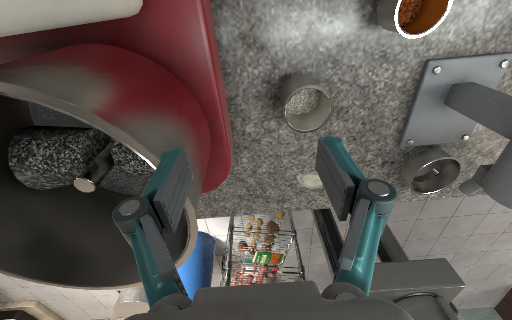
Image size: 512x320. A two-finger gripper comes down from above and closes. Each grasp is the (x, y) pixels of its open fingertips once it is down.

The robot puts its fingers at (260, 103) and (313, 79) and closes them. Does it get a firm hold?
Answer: No

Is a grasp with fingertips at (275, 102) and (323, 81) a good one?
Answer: Yes

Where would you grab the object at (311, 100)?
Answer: [[277, 108], [322, 80]]

